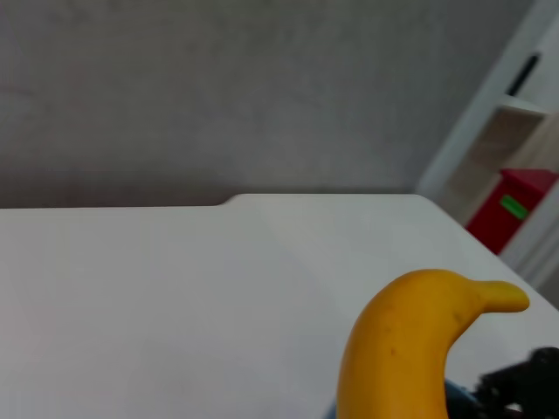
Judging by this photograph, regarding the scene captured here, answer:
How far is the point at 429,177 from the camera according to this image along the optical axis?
791 millimetres

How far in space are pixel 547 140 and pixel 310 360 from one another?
1.694m

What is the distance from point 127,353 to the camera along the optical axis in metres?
0.367

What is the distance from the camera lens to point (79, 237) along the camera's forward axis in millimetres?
435

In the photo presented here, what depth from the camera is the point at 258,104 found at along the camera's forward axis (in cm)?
55.2

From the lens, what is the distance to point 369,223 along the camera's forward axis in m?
0.661

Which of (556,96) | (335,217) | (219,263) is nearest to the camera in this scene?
(219,263)

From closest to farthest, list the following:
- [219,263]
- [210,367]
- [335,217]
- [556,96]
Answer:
1. [210,367]
2. [219,263]
3. [335,217]
4. [556,96]

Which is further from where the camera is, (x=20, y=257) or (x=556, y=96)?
(x=556, y=96)

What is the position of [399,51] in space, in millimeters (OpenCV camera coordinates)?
(142, -182, 606)

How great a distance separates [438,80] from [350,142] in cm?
13.2

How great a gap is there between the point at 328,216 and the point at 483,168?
1403 mm

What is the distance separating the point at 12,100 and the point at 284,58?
25.3 cm

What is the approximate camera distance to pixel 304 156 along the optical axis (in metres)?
0.631

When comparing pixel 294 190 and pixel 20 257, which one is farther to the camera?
pixel 294 190

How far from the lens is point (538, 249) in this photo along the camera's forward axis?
45.37 inches

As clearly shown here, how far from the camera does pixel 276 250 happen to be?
531 millimetres

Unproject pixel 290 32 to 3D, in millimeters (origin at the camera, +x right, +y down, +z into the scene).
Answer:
(16, -176, 524)

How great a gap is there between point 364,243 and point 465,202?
1.450 metres

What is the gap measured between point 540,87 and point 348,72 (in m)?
1.548

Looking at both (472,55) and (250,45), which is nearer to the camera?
(250,45)

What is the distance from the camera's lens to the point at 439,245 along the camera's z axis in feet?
2.262

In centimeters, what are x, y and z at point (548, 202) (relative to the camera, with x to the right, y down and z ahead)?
(57.8, -1.9, 113.0)
